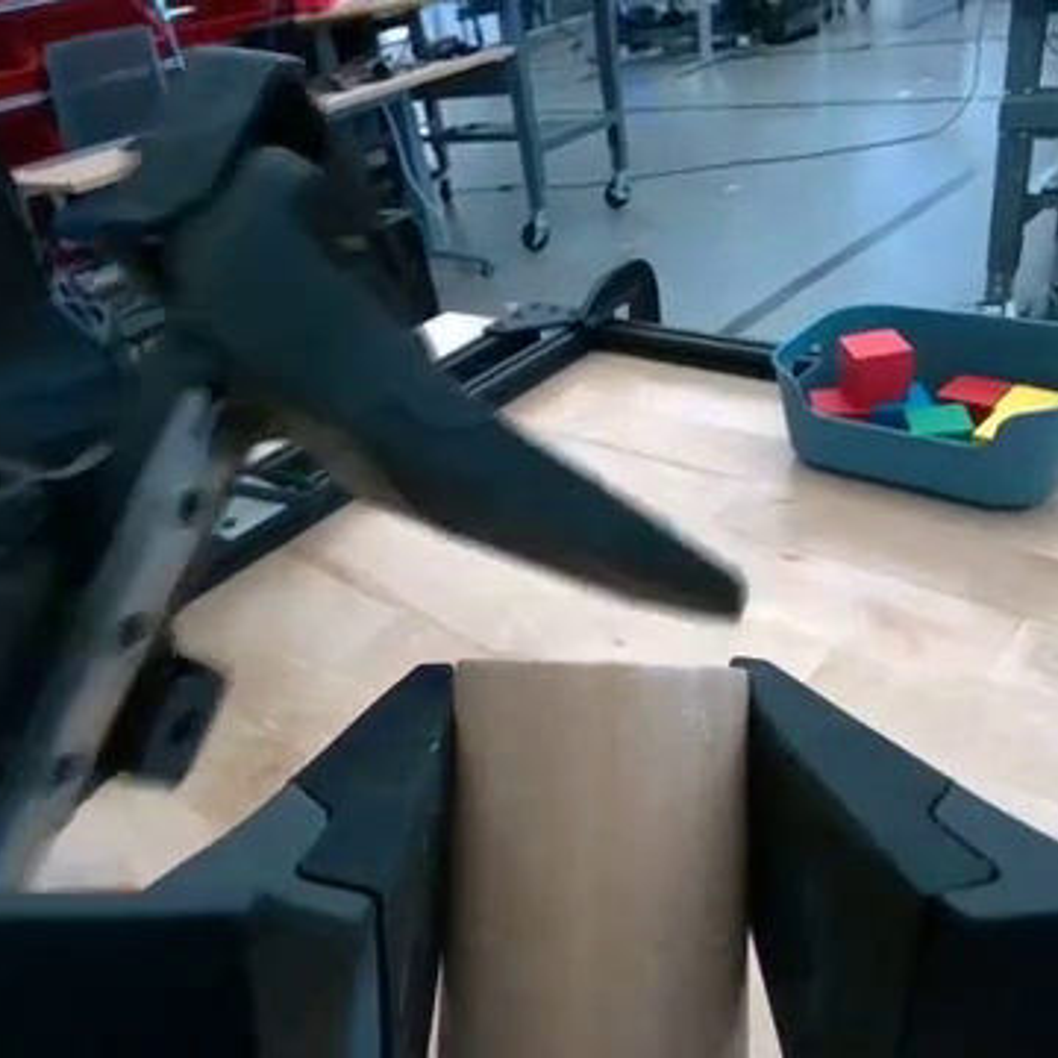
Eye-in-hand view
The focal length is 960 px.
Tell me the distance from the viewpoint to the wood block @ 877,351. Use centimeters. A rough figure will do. 50 centimeters.
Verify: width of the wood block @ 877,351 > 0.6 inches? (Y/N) Y.
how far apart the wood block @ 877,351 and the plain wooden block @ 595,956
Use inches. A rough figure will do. 19 inches.
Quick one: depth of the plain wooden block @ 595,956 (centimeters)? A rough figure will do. 8 centimeters.
